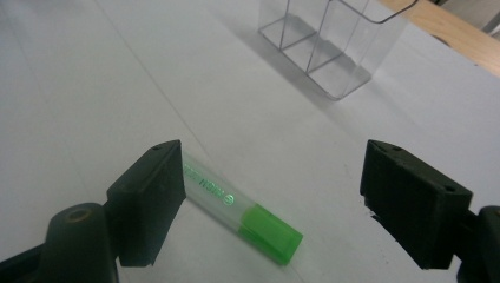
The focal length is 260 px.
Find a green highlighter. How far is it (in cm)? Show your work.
Pixel: (261, 228)
Opposite edges: (224, 223), (243, 196)
Size in pixels = √((243 − 224)² + (223 − 196)²) = 33 px
Real size ≈ 2.3 cm
Depth = focal length × real size ÷ size in pixels = 260 × 2.3 ÷ 33 = 18.1 cm
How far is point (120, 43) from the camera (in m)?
0.28
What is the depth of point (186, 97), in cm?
24.4
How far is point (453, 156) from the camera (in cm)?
22.5
